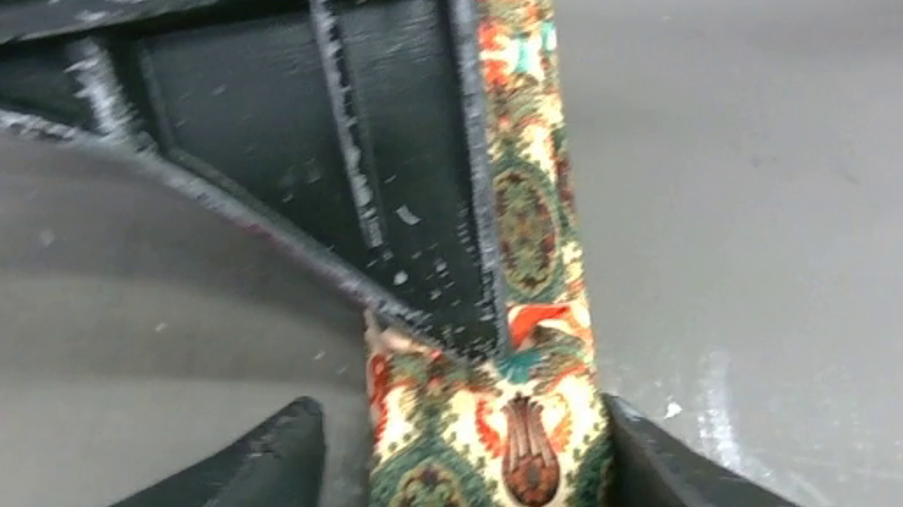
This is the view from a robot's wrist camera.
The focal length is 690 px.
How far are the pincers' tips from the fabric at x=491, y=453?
About 1.8 cm from the fabric at x=491, y=453.

